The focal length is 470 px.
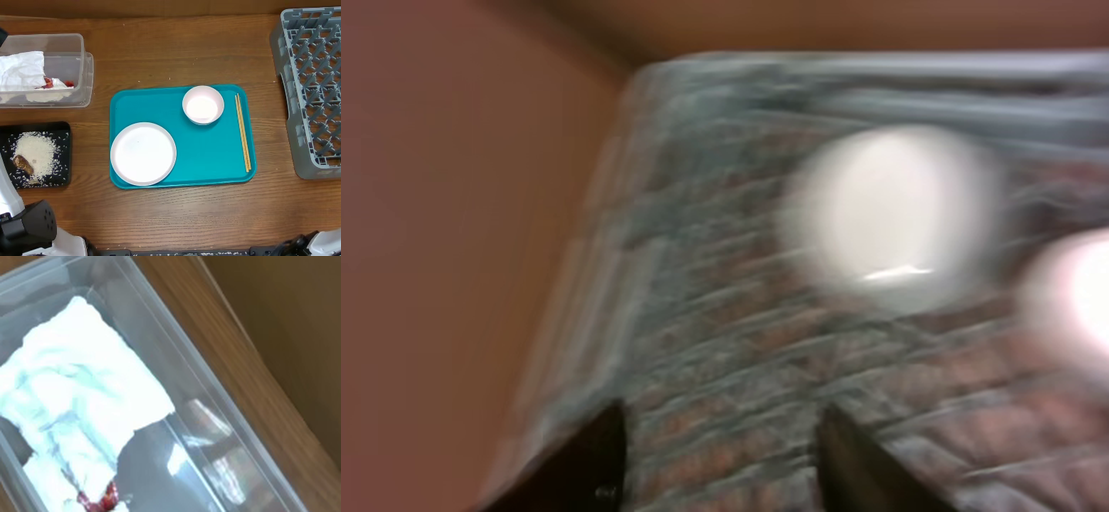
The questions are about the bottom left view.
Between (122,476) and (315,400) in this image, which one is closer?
(122,476)

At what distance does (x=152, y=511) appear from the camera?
0.467 metres

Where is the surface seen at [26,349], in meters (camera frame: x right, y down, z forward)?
(-0.140, -0.034, 0.443)

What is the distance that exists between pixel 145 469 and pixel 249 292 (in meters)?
0.246

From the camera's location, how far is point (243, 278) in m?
0.579

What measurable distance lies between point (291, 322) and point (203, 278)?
4.46 inches

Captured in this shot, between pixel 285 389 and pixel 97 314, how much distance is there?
25.3 cm

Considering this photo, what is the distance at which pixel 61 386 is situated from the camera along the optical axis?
0.434m

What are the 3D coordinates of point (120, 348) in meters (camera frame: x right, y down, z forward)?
(-0.052, -0.037, 0.479)

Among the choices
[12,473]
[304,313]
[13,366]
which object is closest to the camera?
[12,473]

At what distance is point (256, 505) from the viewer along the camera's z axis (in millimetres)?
461

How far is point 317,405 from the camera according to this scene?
0.575 meters

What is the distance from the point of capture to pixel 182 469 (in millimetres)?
492

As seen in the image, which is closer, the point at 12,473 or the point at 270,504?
the point at 12,473

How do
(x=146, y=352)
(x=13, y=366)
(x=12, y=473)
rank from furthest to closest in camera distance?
(x=146, y=352)
(x=13, y=366)
(x=12, y=473)

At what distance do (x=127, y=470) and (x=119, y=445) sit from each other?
0.044 metres

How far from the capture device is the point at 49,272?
1.358 feet

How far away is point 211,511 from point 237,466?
66 millimetres

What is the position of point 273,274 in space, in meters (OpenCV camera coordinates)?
(0.107, -0.119, 0.542)

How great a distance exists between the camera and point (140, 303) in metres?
0.454

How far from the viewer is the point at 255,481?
445 millimetres

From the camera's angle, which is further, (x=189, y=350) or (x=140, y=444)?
(x=140, y=444)

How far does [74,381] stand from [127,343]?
8.0 cm
